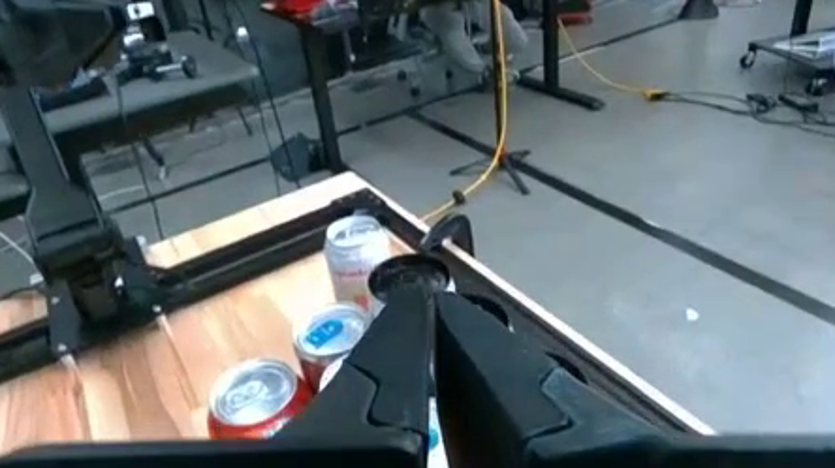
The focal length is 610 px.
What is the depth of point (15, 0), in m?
0.348
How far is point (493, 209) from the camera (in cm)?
252.7
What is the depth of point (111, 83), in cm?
109.7
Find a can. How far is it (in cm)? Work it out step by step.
Pixel: (328, 335)
Edge pixels: (301, 366), (353, 304)
Apparent span = sqrt((353 - 301)**2 + (366 - 304)**2) = 81 px
Real span ~ 5.3 cm
Depth = focal length * real span / apparent span = 610 * 5.3 / 81 = 39.9 cm
